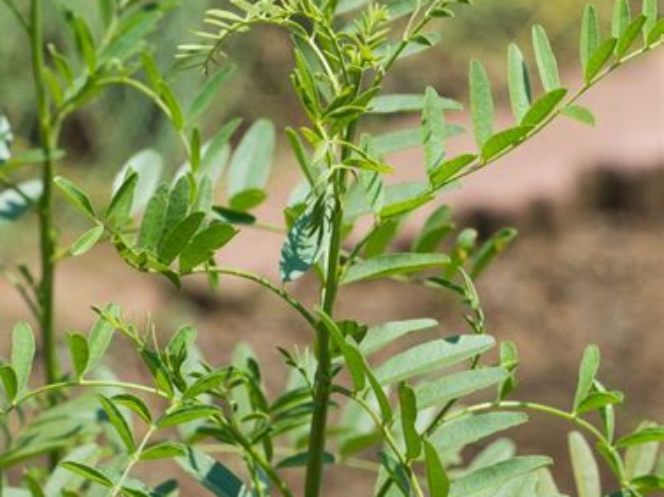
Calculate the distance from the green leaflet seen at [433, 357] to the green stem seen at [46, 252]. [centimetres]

15.1

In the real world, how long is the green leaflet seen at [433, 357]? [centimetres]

3.1

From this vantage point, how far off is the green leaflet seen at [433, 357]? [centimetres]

68.2

